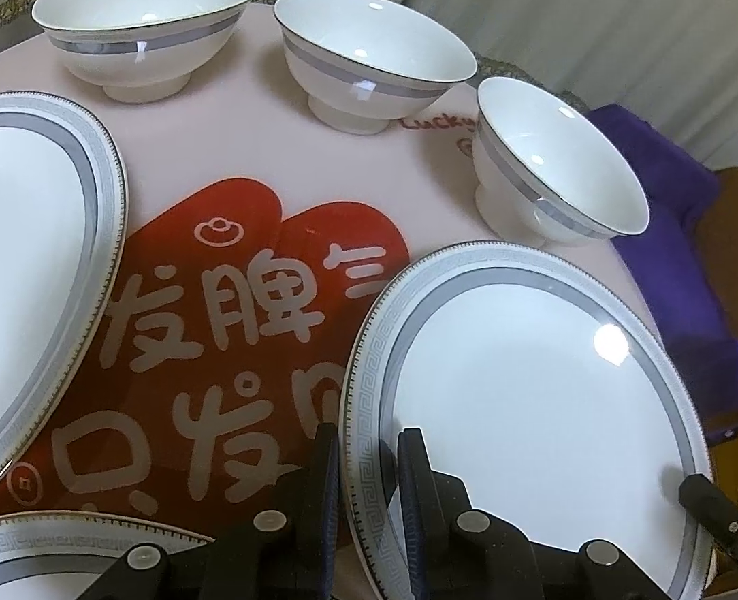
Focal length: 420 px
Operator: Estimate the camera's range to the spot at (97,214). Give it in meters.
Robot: approx. 0.125 m
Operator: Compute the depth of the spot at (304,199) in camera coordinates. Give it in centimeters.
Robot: approx. 20.7 cm
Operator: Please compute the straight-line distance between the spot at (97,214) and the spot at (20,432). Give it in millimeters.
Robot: approx. 79 mm
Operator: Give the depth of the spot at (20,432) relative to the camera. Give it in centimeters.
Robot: approx. 8.3 cm
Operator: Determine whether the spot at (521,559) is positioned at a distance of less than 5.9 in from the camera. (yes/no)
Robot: yes
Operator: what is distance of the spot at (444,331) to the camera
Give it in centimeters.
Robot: approx. 15.6 cm
